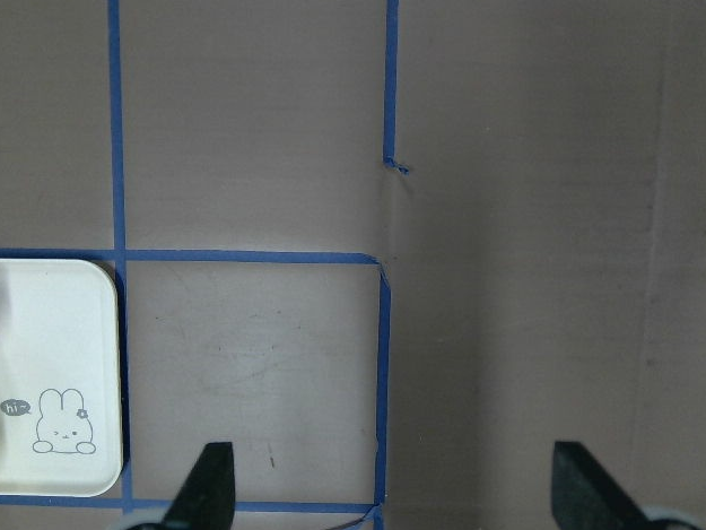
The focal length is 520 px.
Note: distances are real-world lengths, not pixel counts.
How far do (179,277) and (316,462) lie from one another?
0.706 ft

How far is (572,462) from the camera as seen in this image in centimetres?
13.3

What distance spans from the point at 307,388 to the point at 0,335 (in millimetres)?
286

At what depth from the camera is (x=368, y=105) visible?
0.458 metres

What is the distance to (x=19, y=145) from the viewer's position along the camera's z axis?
0.465m

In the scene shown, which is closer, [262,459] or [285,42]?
[285,42]

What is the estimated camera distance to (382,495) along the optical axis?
1.630 feet

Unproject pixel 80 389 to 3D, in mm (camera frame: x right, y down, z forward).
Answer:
(-252, 115, 486)

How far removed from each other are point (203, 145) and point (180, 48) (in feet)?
0.278

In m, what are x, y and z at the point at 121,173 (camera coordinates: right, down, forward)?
(-0.206, -0.081, 0.467)

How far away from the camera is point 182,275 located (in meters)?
0.476

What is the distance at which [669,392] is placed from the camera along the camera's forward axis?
0.483m

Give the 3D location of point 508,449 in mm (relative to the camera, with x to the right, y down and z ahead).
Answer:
(146, 173, 490)

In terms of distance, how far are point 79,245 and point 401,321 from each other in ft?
0.981

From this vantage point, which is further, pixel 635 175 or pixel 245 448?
pixel 245 448

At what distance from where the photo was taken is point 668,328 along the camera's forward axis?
477 mm

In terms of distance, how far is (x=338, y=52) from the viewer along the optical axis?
45.4 centimetres

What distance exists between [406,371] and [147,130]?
31.7 cm

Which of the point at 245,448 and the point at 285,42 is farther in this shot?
the point at 245,448

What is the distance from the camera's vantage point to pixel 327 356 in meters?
0.483
